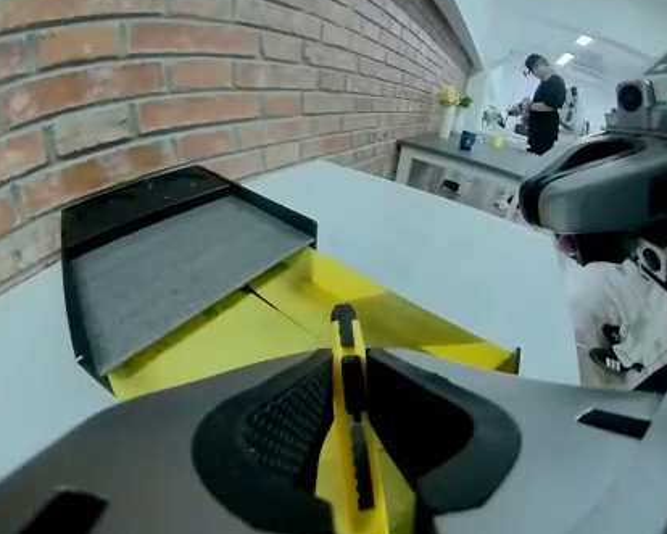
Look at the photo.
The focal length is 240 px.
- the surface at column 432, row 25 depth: 789mm.
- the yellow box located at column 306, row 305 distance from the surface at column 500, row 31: 3146mm.
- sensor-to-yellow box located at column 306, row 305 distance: 236mm.
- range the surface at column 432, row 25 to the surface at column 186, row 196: 1383mm.
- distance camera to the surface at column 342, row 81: 552mm.
